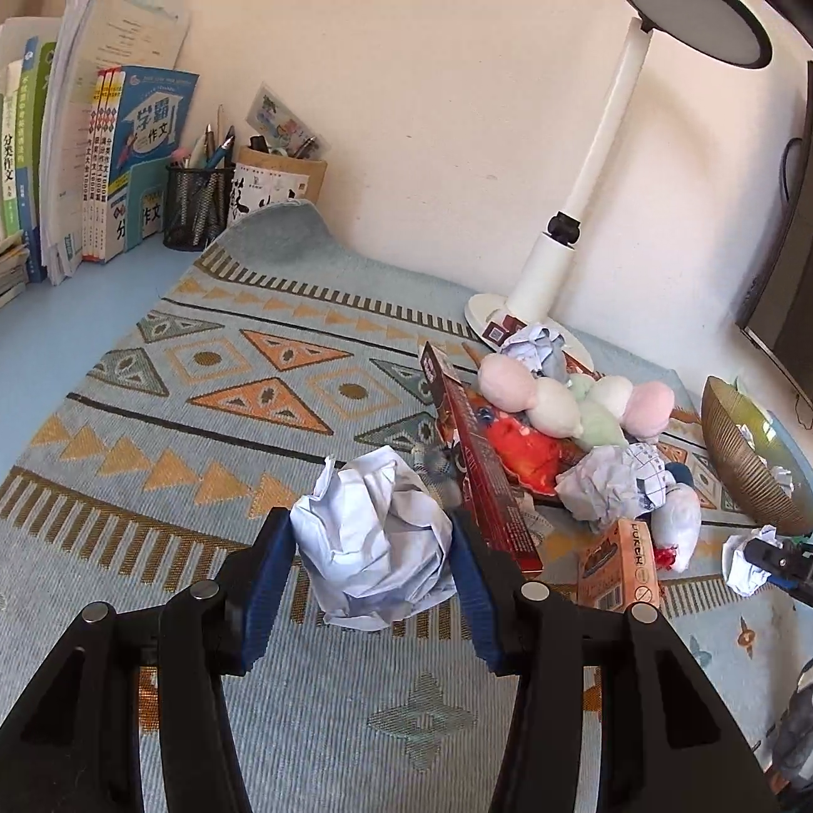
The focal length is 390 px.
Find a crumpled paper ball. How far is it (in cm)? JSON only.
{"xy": [375, 545], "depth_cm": 9.7}
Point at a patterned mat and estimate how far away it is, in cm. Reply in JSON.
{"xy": [222, 400], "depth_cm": 21.6}
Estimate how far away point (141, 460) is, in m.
0.17
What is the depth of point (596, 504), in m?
0.19
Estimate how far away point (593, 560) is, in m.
0.17
